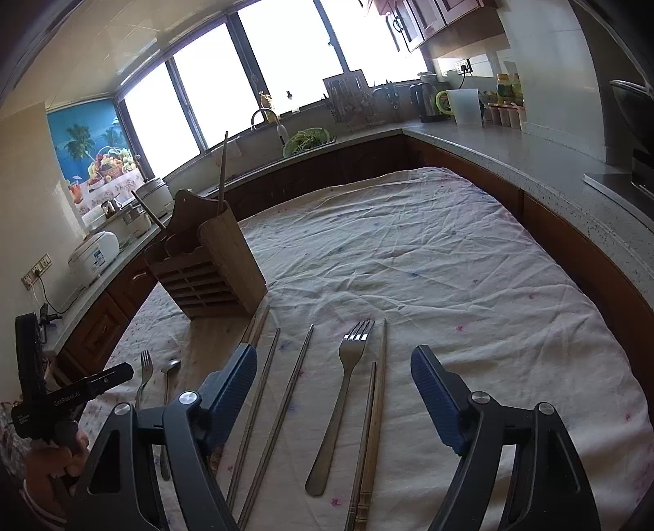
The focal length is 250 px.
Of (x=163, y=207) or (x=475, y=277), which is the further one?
(x=163, y=207)

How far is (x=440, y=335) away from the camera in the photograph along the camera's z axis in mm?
210

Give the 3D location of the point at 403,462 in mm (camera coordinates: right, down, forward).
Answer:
(49, 126, 136)

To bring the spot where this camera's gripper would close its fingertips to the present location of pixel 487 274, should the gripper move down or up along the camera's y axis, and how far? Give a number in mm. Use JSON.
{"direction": "up", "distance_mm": 43}

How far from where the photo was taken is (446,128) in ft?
2.525

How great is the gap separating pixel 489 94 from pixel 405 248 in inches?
42.29

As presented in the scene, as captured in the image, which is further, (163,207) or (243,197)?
(163,207)

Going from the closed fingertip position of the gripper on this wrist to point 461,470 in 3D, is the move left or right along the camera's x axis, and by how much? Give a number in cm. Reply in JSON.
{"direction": "right", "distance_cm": 3.3}

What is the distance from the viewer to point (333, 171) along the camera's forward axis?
1209 millimetres

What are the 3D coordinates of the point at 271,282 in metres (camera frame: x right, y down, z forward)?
(-0.093, 0.003, 0.376)

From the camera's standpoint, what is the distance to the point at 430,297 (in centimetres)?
25.0

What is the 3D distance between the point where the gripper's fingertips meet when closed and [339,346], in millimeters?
103

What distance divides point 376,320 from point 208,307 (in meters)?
0.238

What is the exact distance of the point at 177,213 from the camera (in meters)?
0.312

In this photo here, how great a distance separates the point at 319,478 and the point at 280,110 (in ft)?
6.614

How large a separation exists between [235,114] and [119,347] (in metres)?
1.956

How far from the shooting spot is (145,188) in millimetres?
1412

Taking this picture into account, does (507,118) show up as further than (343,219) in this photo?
Yes

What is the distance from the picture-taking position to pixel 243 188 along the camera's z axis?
4.150 ft

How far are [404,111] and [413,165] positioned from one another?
0.555 metres

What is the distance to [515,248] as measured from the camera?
0.820 feet

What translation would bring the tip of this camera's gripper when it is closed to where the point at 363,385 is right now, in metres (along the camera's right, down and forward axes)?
(0.025, 0.053, 0.070)

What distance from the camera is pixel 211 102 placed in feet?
4.987

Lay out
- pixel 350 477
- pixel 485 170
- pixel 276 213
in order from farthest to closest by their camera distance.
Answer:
1. pixel 276 213
2. pixel 485 170
3. pixel 350 477

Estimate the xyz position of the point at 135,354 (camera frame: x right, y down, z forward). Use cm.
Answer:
(-35.7, 13.4, 34.1)

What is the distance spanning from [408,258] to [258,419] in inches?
9.98

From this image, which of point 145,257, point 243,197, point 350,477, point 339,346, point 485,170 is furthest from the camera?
point 243,197
